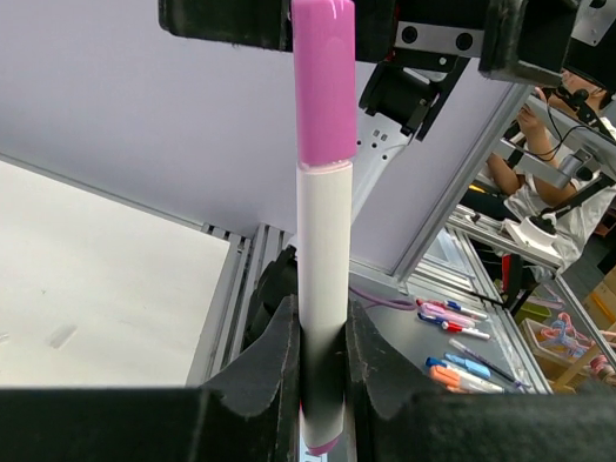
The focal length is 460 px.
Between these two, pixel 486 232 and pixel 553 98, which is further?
pixel 486 232

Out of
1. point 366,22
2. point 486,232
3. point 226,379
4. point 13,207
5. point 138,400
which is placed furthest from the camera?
point 486,232

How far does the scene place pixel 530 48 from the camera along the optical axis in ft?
0.460

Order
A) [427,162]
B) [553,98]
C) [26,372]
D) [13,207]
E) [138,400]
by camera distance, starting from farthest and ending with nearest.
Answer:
1. [553,98]
2. [427,162]
3. [13,207]
4. [26,372]
5. [138,400]

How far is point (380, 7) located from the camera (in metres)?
0.166

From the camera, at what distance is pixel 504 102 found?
2.433 ft

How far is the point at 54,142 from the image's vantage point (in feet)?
2.647

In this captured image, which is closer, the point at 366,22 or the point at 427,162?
the point at 366,22

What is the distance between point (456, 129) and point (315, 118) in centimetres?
74.2

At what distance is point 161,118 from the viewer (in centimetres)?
78.4

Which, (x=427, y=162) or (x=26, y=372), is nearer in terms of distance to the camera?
(x=26, y=372)

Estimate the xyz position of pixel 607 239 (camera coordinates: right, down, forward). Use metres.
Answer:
(2.889, 0.077, 4.230)

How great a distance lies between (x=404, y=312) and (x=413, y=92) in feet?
1.422

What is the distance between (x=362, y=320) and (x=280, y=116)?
691 millimetres

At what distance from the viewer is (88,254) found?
0.629 meters

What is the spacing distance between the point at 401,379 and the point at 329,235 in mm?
37

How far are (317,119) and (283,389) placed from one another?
54mm

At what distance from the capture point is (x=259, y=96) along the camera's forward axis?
2.495 ft

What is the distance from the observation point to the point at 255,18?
5.45 inches

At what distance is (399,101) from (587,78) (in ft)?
1.595

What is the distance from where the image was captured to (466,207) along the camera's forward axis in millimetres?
1441

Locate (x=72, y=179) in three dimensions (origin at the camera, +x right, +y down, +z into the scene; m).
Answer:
(-0.416, -0.091, 0.836)

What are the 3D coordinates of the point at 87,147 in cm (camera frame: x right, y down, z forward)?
(-37.6, -14.2, 81.0)
